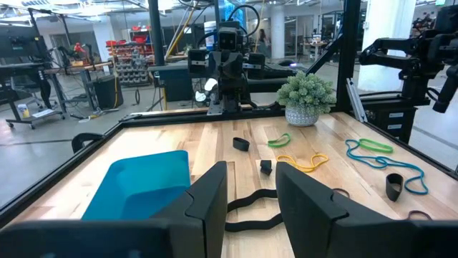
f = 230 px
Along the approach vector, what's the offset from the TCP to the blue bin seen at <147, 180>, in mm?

210 mm

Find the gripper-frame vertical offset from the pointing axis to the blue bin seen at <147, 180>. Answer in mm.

135 mm down

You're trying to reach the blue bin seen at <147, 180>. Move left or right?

Left

